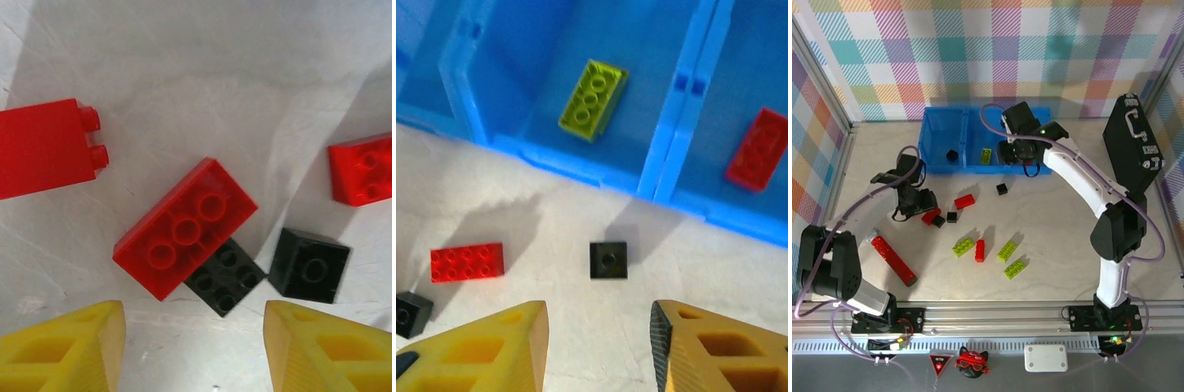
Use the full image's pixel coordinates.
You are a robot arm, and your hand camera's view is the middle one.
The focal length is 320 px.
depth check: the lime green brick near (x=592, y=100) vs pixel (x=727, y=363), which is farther The lime green brick near (x=592, y=100).
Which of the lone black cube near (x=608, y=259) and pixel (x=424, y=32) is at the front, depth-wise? The lone black cube near (x=608, y=259).
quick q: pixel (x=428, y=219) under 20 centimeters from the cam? No.
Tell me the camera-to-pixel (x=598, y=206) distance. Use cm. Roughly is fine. Approx. 30 centimeters.
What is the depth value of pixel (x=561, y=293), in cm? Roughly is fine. Approx. 30 centimeters.
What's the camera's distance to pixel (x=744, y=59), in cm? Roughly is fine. Approx. 30 centimeters.
